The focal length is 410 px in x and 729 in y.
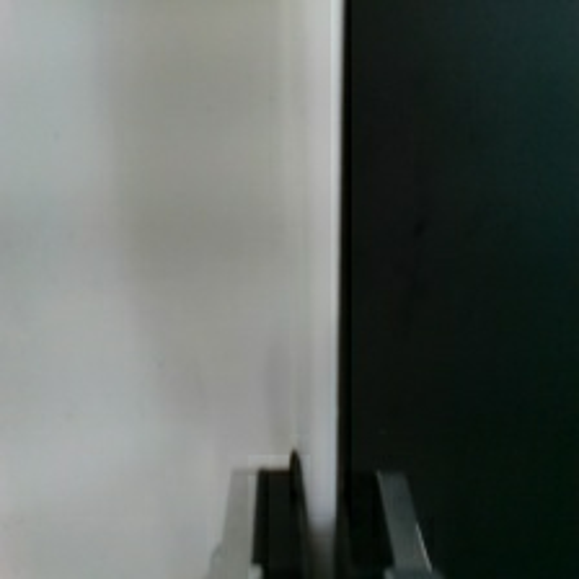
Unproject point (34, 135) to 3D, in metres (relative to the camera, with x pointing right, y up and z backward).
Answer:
(-0.085, 0.028, -0.134)

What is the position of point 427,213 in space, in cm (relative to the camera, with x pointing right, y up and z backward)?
(6.4, 1.9, -19.6)

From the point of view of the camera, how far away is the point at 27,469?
15.6cm

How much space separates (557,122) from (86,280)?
20.6cm

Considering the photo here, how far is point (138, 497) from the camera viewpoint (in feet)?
0.53

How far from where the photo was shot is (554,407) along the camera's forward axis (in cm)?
24.4

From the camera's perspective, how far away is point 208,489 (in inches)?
6.38

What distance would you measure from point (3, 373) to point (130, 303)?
49 mm

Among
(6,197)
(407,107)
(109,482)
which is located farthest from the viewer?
(407,107)

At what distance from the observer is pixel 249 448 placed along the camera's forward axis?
160 millimetres

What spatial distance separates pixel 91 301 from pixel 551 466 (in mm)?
267

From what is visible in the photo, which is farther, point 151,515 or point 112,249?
point 151,515

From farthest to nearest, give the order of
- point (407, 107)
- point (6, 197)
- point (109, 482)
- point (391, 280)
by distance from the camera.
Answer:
point (391, 280) > point (407, 107) > point (109, 482) > point (6, 197)

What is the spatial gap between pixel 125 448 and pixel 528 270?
19.9 cm

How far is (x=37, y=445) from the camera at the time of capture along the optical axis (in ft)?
0.51

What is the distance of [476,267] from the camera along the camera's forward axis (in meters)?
0.21

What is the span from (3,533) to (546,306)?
0.26 meters

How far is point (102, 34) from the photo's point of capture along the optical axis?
13.0cm

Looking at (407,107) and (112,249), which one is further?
(407,107)

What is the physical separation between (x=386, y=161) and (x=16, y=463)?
0.544 ft

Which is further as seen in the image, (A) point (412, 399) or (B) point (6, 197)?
(A) point (412, 399)

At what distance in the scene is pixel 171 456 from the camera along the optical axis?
0.520ft

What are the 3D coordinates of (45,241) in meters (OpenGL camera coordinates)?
(-0.085, 0.008, -0.141)
